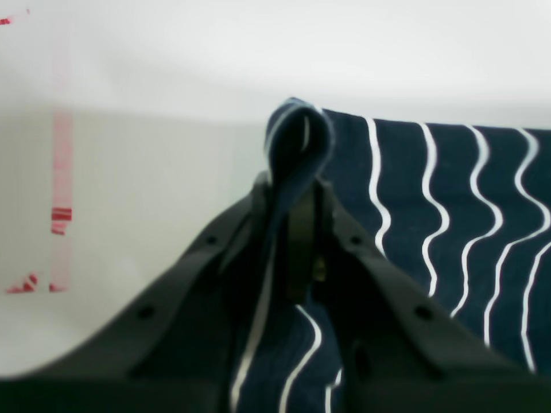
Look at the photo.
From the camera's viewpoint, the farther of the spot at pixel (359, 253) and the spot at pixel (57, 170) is the spot at pixel (57, 170).
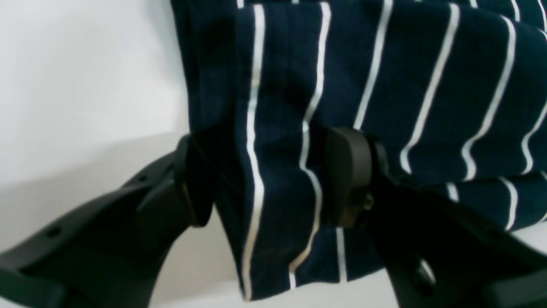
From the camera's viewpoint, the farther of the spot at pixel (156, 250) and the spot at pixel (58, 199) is the spot at pixel (58, 199).
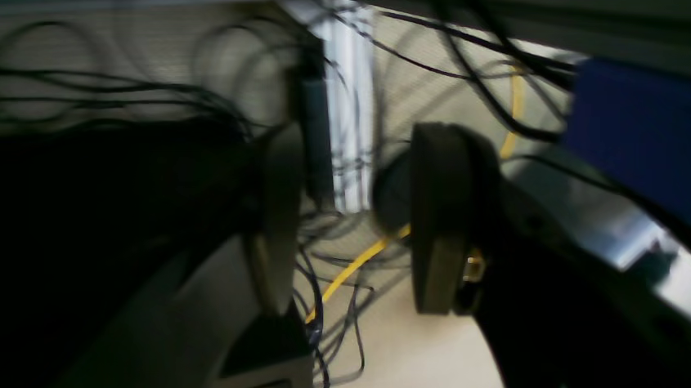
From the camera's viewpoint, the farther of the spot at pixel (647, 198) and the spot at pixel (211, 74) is the spot at pixel (211, 74).
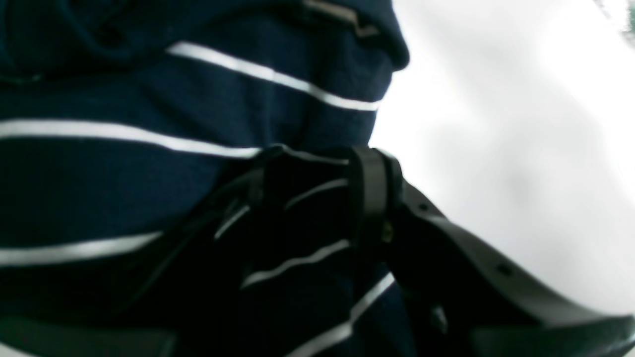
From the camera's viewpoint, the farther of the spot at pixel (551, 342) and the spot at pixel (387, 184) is the spot at pixel (387, 184).
